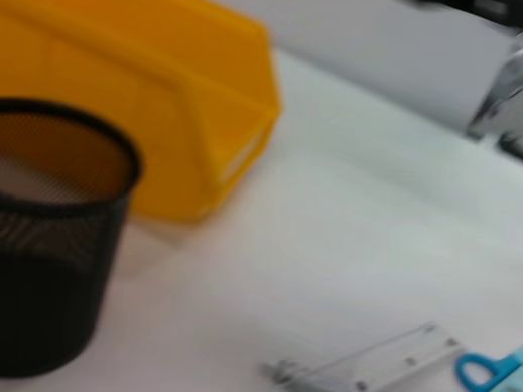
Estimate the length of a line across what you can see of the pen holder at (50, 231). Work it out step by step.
True size ≈ 12.2 cm
Edges: (70, 109), (70, 361)
Apparent size = 361 - 109 = 252 px
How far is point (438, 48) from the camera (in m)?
0.772
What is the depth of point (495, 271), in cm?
52.1
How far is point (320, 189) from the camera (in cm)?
52.9
